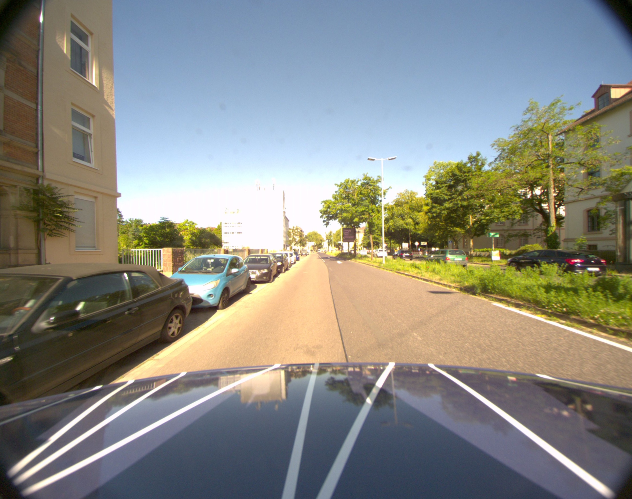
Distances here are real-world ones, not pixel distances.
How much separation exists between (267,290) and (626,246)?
19.2 meters

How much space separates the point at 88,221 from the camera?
9.87 m

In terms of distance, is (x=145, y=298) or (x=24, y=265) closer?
(x=145, y=298)

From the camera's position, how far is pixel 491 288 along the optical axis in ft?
19.7

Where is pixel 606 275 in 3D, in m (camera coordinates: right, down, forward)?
(13.07, 1.07, 10.02)

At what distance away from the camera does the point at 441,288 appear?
27.2 feet

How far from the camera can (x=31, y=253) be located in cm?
784

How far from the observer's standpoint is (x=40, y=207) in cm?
803

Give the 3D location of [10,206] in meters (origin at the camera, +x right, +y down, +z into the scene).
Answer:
(-10.23, -1.53, 7.40)

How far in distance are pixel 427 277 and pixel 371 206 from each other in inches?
561

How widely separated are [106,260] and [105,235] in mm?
1169

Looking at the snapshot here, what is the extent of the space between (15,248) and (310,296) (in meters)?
10.1

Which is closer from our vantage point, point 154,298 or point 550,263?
point 154,298

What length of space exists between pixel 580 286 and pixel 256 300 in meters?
9.75

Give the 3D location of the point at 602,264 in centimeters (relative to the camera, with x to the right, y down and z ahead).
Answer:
(1307, 58, 1017)

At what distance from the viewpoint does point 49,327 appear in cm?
228

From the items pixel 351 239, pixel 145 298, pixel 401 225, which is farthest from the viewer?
pixel 401 225

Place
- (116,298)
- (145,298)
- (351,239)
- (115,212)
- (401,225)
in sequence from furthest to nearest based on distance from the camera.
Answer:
(401,225) → (351,239) → (115,212) → (145,298) → (116,298)

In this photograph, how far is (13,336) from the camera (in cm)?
197

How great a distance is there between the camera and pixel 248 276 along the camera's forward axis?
8448mm

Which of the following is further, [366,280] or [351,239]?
[351,239]

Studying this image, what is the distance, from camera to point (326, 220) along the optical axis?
33811mm

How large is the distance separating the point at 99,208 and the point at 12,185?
9.24 ft
